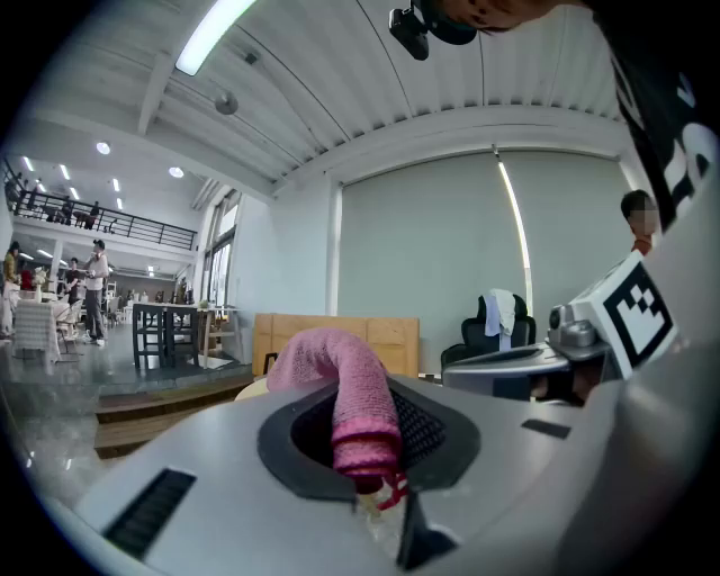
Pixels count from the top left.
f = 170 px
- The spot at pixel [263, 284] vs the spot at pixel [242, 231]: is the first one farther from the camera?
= Nope
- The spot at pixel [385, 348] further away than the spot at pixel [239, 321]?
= Nope
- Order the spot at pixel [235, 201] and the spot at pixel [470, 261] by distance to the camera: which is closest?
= spot at pixel [470, 261]
